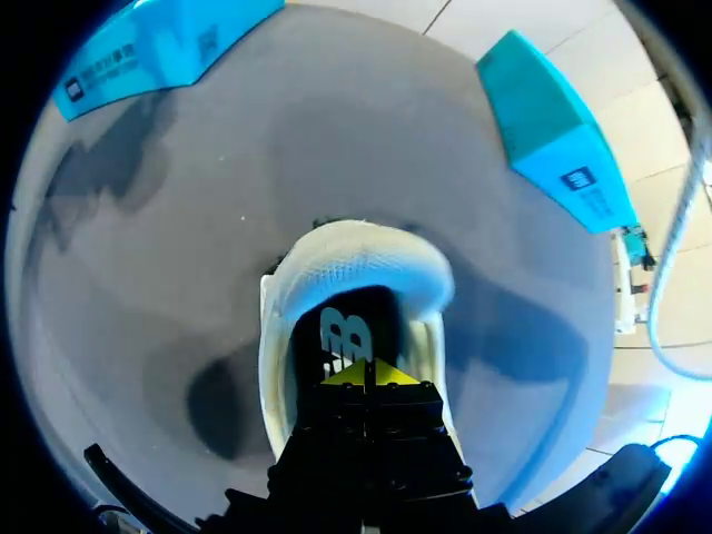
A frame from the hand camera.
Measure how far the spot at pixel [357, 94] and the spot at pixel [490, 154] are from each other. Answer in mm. 181 millimeters
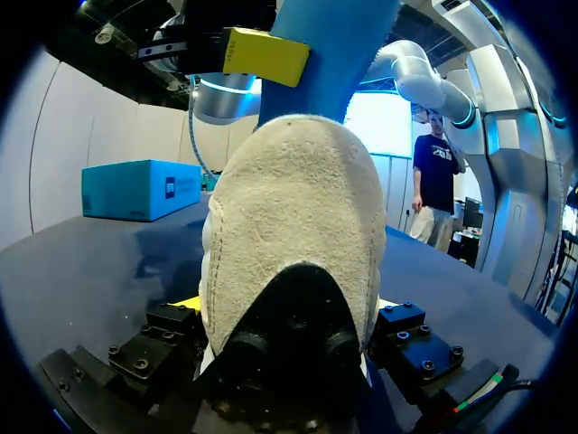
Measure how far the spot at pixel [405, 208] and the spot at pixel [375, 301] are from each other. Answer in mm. 2557 millimeters
